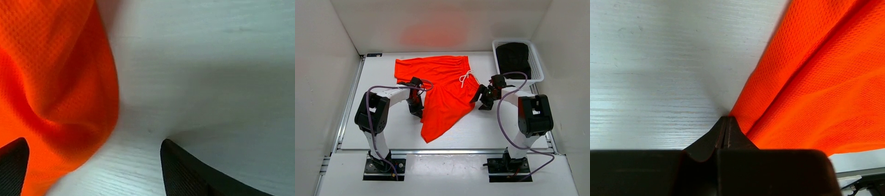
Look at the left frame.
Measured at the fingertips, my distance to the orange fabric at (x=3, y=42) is 0.068 meters.
